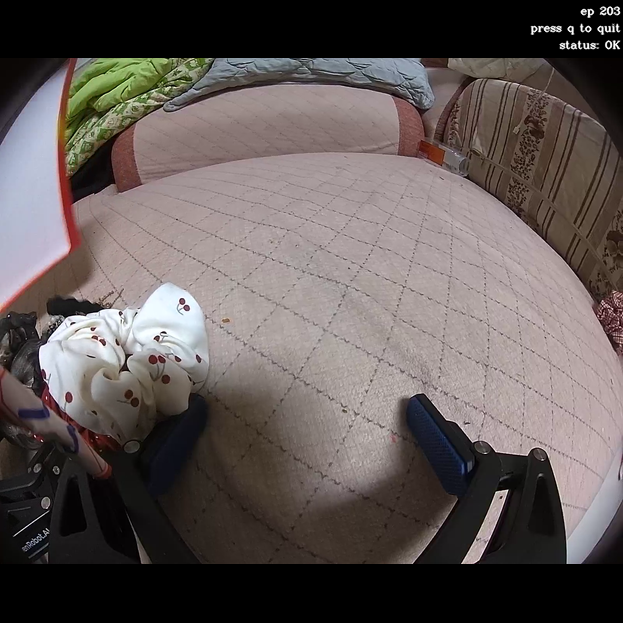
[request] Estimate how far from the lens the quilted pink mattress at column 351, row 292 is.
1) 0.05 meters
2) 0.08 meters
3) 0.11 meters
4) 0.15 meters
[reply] 4) 0.15 meters
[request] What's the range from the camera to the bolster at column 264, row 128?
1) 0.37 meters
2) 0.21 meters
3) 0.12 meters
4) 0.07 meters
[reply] 1) 0.37 meters
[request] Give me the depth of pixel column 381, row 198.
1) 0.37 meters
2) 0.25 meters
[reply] 2) 0.25 meters
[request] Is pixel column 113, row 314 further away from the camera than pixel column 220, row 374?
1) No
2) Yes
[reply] 1) No
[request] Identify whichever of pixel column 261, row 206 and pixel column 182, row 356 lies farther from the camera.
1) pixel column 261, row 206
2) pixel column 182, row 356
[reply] 1) pixel column 261, row 206
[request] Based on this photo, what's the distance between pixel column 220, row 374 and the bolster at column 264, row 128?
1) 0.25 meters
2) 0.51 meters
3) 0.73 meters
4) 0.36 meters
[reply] 2) 0.51 meters
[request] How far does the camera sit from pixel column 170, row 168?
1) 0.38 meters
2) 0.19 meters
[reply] 1) 0.38 meters
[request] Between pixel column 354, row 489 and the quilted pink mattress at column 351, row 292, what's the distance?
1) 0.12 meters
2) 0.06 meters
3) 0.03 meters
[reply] 1) 0.12 meters
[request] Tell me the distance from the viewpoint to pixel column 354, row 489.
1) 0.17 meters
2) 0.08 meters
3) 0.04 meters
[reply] 2) 0.08 meters
